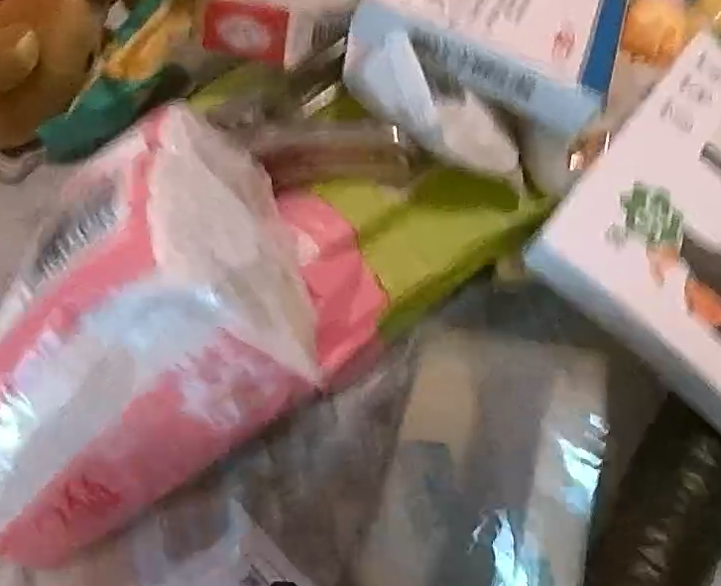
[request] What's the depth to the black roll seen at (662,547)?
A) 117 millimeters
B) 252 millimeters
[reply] A
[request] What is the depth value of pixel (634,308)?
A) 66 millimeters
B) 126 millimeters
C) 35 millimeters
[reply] B
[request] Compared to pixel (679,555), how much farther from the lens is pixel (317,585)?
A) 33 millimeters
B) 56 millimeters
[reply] A
